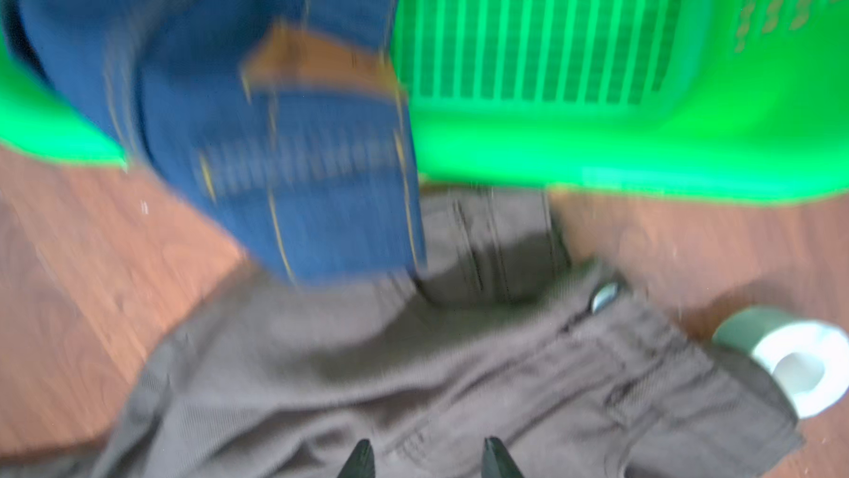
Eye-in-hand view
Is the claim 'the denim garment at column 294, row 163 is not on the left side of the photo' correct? No.
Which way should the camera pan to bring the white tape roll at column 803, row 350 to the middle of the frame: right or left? Right.
